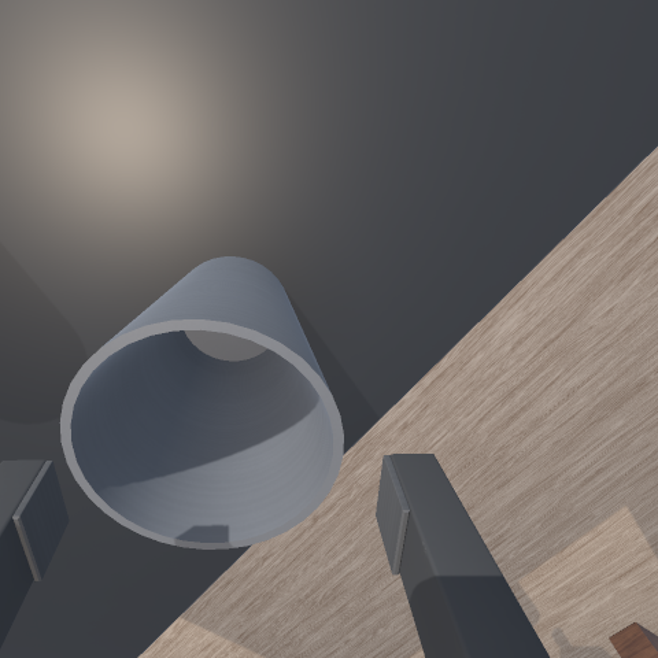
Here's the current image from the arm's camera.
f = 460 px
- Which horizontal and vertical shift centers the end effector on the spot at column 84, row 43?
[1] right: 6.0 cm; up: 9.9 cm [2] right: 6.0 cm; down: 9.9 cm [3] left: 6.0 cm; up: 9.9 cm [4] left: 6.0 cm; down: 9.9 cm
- [3] left: 6.0 cm; up: 9.9 cm
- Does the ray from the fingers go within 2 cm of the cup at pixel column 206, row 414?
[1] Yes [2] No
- [2] No
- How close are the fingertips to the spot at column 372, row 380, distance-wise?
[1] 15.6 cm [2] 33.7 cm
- [1] 15.6 cm
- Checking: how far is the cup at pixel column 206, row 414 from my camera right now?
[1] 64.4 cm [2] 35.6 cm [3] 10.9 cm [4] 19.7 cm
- [4] 19.7 cm
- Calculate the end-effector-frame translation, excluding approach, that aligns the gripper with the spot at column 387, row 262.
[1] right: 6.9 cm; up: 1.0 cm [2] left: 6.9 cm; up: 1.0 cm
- [1] right: 6.9 cm; up: 1.0 cm
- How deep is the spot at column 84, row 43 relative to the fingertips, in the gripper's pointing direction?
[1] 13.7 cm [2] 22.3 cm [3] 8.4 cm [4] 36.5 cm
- [1] 13.7 cm
